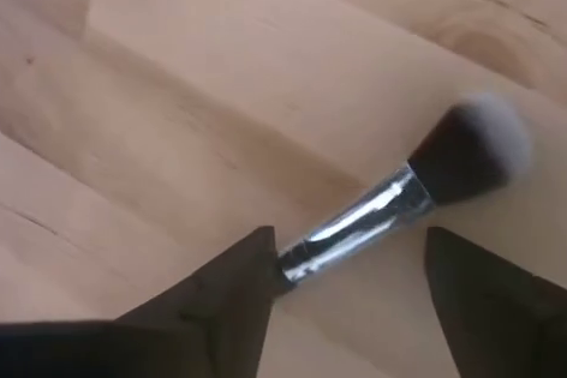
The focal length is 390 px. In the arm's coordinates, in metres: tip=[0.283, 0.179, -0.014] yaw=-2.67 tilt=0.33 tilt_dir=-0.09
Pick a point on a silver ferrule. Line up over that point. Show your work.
Silver ferrule: at (355, 223)
Where the gripper would land: (355, 242)
Gap right in the image ~ 0.002 m
Gap up in the image ~ 0.008 m
Image right, in the arm's axes = (cos(yaw), sin(yaw)) = (cos(-2.67), sin(-2.67)) = (-0.891, -0.454)
Image up, in the arm's axes = (-sin(yaw), cos(yaw)) = (0.454, -0.891)
Move = gap right * image right + gap up * image up = 0.002 * (-0.891, -0.454) + 0.008 * (0.454, -0.891) = (0.002, -0.008) m
Goal = tip + move = (0.283, 0.179) + (0.002, -0.008) = (0.285, 0.171) m
Distance to move = sqrt(0.002**2 + (-0.008)**2) = 0.008 m
Already lined up (within 0.02 m)? 0.008 < 0.02, so yes
